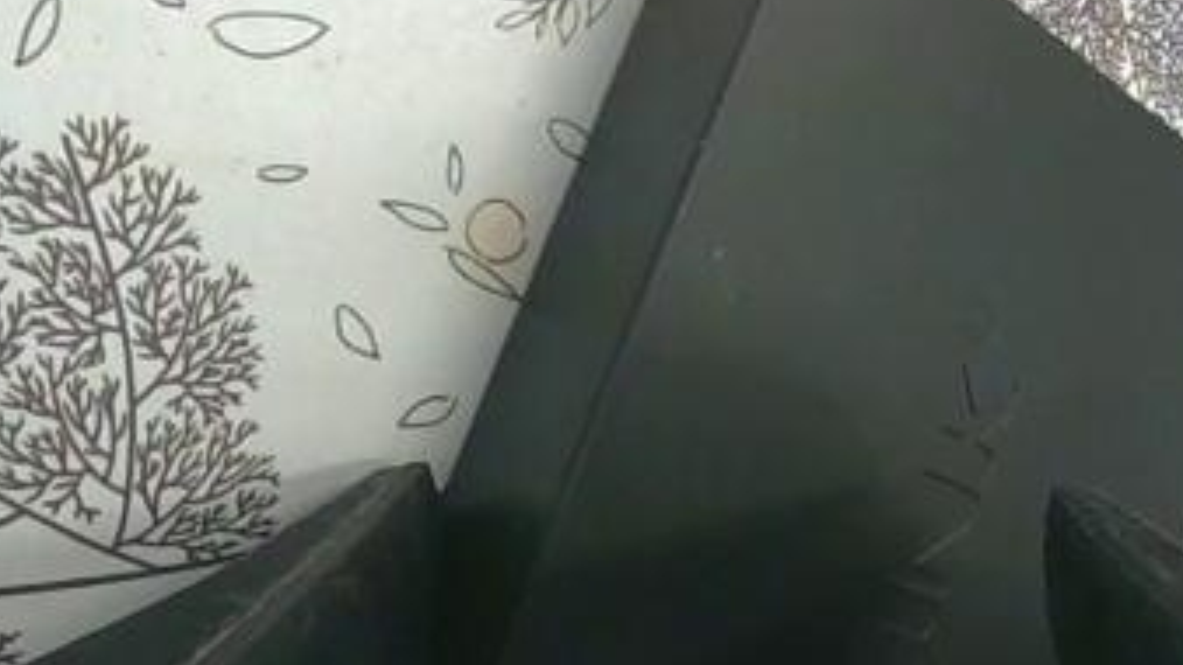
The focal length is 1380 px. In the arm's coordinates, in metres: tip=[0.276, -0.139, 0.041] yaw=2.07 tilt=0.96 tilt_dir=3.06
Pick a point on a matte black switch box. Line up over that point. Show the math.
Matte black switch box: at (880, 281)
Where the gripper would land: (744, 514)
Offset right in the image ≈ 0.017 m
Offset up in the image ≈ 0.025 m
Image right, in the arm's axes = (cos(yaw), sin(yaw)) = (cos(2.07), sin(2.07)) = (-0.479, 0.878)
Image up, in the arm's axes = (-sin(yaw), cos(yaw)) = (-0.878, -0.479)
Move = offset right · image right + offset up · image up = 0.017 · (-0.479, 0.878) + 0.025 · (-0.878, -0.479) = (-0.030, 0.003) m
Goal = tip + move = (0.276, -0.139) + (-0.030, 0.003) = (0.246, -0.136) m
Length of the move = √((-0.030)² + 0.003²) = 0.030 m
Lined up before moving (within 0.02 m)? 0.030 ≥ 0.02, so no
